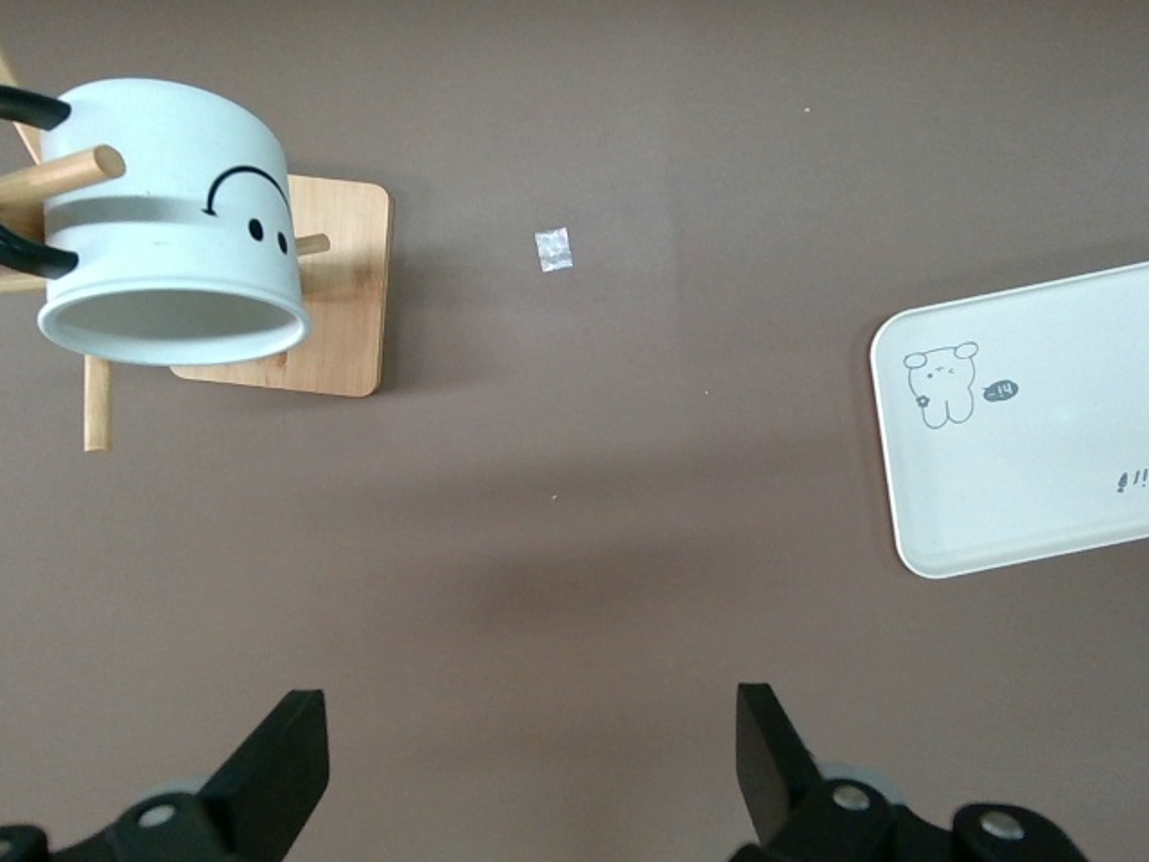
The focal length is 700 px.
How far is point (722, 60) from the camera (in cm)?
51.3
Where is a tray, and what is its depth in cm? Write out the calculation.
Position in the image: (1011, 394)
Edge pixels: (1000, 294), (1052, 556)
Apparent span = √((1052 - 1000)² + (556 - 294)²) = 267 px
Real span ≈ 22.0 cm
Depth = focal length · real span / apparent span = 700 · 22.0 / 267 = 57.7 cm
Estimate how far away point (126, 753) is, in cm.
58.4
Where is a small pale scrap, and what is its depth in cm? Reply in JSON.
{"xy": [552, 243], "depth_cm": 53.0}
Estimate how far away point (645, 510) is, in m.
0.560
